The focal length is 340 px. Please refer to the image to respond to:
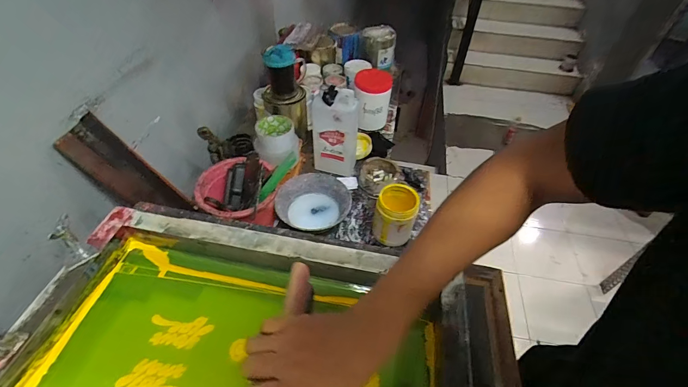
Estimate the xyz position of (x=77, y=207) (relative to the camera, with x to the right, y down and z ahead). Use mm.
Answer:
(-477, 26, 600)

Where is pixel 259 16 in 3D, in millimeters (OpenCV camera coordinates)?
(-274, -576, 1088)

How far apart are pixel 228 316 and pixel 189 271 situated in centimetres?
9.4

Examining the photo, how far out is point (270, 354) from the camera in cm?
31.2

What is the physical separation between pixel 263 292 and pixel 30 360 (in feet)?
0.84

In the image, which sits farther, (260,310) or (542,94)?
(542,94)

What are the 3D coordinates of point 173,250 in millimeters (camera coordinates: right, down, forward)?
(-252, 84, 496)

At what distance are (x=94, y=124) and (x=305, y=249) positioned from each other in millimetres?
427

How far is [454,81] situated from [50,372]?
9.341 feet

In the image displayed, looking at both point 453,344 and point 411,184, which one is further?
point 411,184

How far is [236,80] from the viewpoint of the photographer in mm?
1114

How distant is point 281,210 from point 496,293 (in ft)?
1.42

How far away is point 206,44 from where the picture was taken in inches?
41.13

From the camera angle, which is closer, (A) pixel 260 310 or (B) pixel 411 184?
(A) pixel 260 310

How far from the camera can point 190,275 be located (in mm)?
475

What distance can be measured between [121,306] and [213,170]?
0.31 metres

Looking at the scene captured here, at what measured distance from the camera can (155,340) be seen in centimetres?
41.0

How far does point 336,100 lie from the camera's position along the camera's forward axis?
0.72 meters

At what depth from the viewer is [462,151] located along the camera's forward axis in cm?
207.9

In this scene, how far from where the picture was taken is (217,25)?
38.39 inches

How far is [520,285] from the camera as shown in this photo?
147.0cm

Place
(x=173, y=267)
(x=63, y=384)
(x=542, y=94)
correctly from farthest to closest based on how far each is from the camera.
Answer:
(x=542, y=94) > (x=173, y=267) > (x=63, y=384)

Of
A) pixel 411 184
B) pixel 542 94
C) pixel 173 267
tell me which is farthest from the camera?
pixel 542 94
